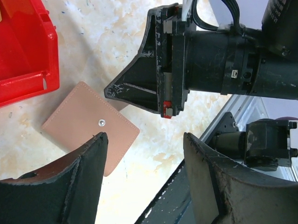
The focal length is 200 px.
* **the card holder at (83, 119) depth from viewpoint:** 25.0 cm
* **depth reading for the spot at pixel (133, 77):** 21.7 cm
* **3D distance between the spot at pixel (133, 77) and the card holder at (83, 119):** 8.6 cm
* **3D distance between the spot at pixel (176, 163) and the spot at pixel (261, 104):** 43.5 cm
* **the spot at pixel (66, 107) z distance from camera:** 23.9 cm
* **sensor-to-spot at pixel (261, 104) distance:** 65.4 cm
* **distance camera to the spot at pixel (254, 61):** 16.4 cm
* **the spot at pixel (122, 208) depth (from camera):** 28.9 cm
